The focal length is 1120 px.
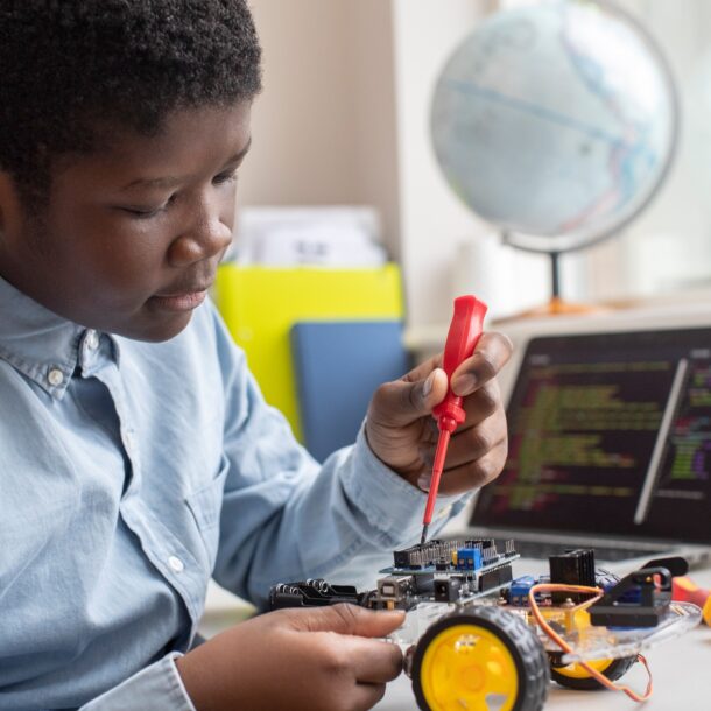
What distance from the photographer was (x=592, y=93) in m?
1.52

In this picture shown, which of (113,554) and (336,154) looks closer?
(113,554)

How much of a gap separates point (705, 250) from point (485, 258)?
0.43 metres

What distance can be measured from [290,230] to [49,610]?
143cm

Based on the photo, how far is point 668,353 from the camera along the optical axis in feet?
3.93

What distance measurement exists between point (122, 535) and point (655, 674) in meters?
0.37

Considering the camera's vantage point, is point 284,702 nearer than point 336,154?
Yes

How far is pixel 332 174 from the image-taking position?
7.89 ft

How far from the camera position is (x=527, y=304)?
2.15 meters

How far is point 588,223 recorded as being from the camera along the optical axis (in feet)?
5.19

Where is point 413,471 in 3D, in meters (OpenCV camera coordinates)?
(0.04, 0.09, 0.85)

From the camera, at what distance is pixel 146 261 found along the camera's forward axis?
0.66m

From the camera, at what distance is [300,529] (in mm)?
959

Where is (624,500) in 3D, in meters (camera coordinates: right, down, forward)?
(0.27, 0.15, 1.12)

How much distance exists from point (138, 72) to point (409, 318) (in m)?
1.55

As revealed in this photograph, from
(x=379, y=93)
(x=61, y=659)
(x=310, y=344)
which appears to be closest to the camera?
(x=61, y=659)

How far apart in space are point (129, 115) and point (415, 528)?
413 mm

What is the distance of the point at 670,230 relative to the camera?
2.10 meters

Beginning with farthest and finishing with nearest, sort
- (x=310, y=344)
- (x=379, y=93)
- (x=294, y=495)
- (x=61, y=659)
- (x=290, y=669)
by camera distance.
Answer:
(x=379, y=93) > (x=310, y=344) > (x=294, y=495) > (x=61, y=659) > (x=290, y=669)

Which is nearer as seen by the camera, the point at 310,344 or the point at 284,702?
the point at 284,702

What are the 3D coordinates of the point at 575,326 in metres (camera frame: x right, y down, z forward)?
(0.28, -0.04, 1.42)

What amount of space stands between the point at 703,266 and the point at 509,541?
1.53 metres

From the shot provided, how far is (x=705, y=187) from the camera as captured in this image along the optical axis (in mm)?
2059
